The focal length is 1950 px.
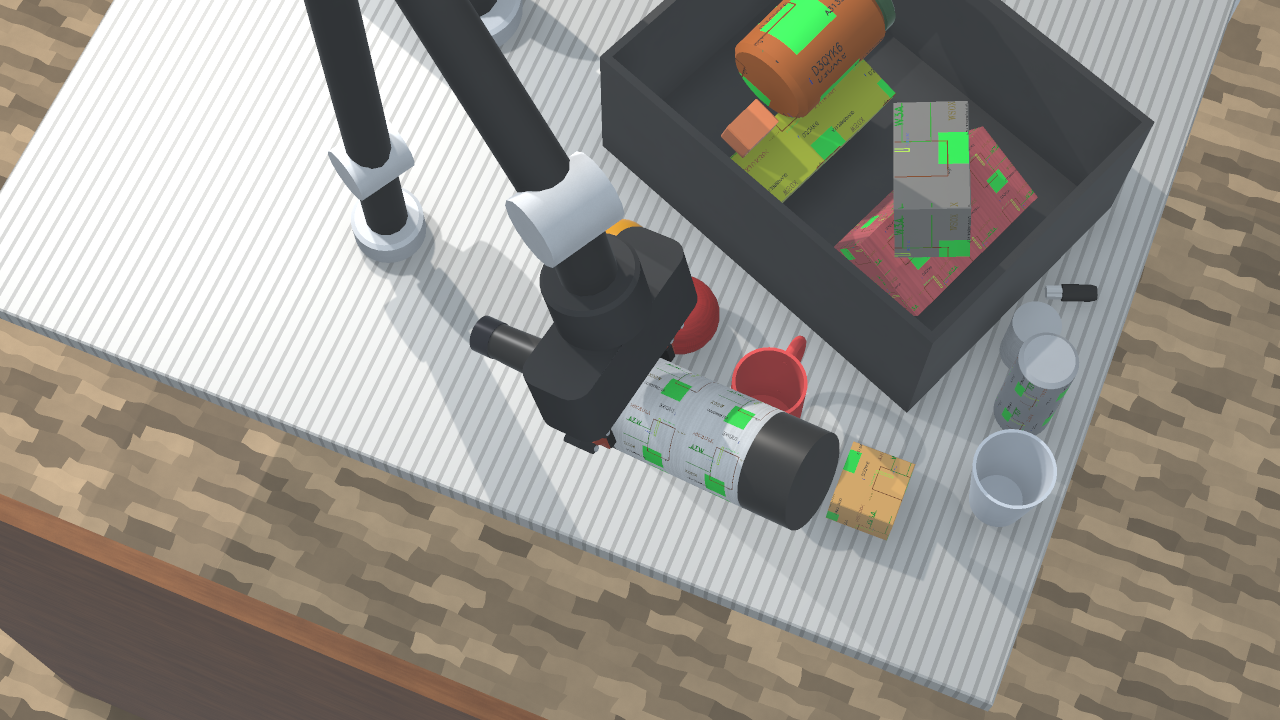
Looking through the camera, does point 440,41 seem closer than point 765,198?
Yes

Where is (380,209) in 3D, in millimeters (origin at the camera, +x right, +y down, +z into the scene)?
(-239, -139, 1799)

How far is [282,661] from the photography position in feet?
5.465

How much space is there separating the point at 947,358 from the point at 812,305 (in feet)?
0.436

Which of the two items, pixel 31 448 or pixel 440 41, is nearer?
pixel 440 41

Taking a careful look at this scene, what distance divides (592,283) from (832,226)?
63.1 cm

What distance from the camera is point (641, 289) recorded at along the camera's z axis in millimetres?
1325

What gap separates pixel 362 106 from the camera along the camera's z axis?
63.83 inches

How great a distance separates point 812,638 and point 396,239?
1.764 ft

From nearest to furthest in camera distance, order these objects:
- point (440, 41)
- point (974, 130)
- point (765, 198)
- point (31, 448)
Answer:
point (440, 41) < point (765, 198) < point (974, 130) < point (31, 448)

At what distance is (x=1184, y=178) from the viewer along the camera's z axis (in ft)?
9.574

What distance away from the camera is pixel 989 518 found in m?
1.756

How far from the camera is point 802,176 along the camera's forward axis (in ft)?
5.896

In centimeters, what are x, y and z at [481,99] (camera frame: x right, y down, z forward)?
(-10.0, -16.5, 123.5)

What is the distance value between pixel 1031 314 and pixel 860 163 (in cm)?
24.4

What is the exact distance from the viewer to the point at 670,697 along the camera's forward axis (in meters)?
2.625

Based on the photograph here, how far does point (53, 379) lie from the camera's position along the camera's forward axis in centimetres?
279.2

